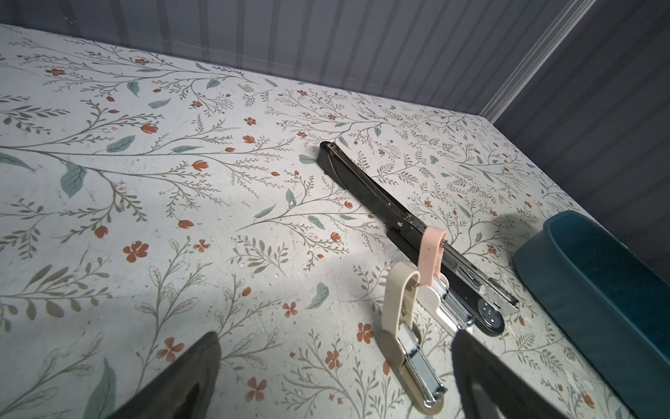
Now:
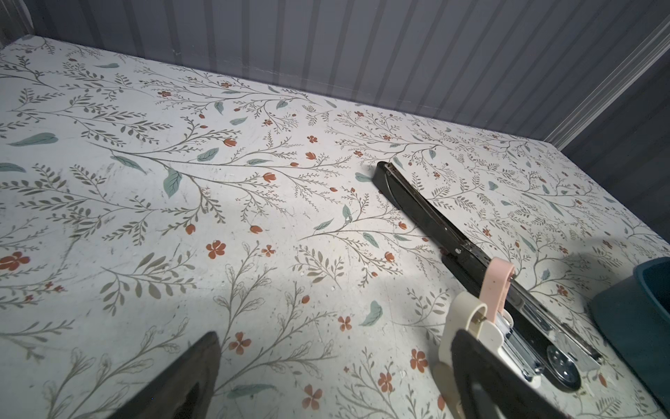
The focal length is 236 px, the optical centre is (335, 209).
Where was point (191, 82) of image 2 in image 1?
[93, 58]
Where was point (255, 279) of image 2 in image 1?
[187, 278]
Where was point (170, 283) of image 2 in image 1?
[76, 297]
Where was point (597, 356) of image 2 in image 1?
[515, 302]
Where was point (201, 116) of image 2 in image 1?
[110, 99]
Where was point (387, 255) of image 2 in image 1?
[334, 235]
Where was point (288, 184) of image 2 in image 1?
[223, 171]
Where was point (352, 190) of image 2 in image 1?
[295, 173]
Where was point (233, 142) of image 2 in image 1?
[154, 129]
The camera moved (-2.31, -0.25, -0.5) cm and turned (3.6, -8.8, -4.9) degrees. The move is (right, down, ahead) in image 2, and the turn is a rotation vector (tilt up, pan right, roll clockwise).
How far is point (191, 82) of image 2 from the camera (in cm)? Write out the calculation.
Same point in image 1: (93, 58)
Lens distortion: small, but non-square pixels can throw off triangulation
Estimated depth ≈ 36.7 cm
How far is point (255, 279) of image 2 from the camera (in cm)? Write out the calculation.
Same point in image 1: (187, 278)
Lens distortion: small
Without the rotation = (187, 278) rotated by (-3.6, 8.8, 4.9) degrees = (226, 277)
Disparity in x = 226 - 255 = -29 px
Pixels from centre = 226 - 335 = -109 px
Depth = (focal length * move right - pixels from centre * move ahead) / disparity = (236 * (-2.31) - (-109) * (-0.5)) / (-29) = (-545.16 - 54.5) / (-29) = -599.66 / (-29) = 20.7 cm
